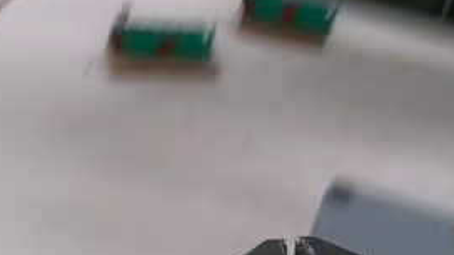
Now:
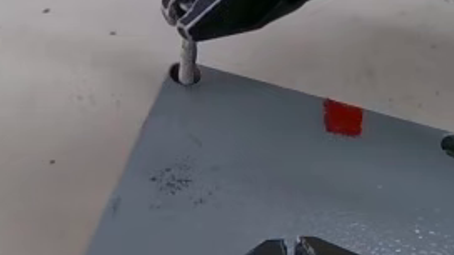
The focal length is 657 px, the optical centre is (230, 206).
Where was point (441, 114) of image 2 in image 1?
out of view
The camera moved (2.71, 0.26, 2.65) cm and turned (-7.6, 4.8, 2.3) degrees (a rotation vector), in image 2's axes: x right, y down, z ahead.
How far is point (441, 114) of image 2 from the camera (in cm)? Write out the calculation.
In image 1: out of view, so can't triangulate
Estimated depth ≈ 23.3 cm
